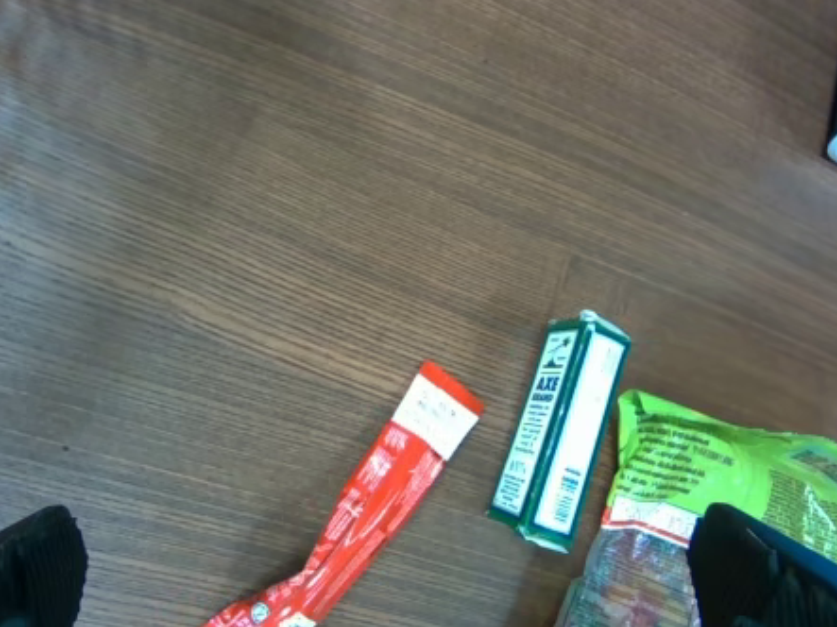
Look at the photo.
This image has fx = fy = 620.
Suppose a robot drags the red sachet located at 261,626 a little to the left. Relative to the image, is that away from the centre or toward the centre?
=> away from the centre
Imagine arms parked at each side of the frame. Which arm, left or right, would need to stretch more to reach the red sachet located at 261,626?
=> right
